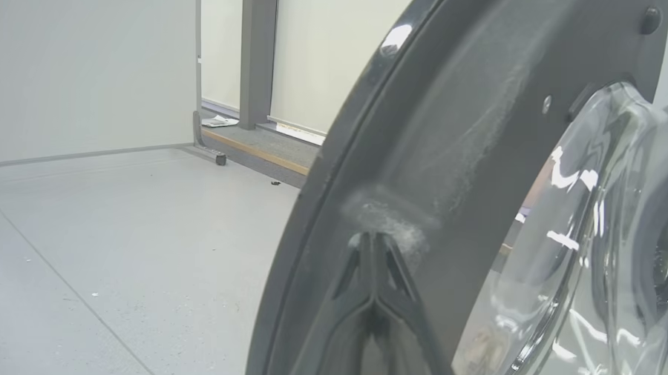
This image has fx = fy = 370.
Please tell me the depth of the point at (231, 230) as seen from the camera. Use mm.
roughly 1332 millimeters
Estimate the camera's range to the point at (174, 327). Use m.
roughly 0.865 meters
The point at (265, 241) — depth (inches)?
roughly 50.6 inches
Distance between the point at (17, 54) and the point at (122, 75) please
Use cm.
roughly 33.8 centimeters
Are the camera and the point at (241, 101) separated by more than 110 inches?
no
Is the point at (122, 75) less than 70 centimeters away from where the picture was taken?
no
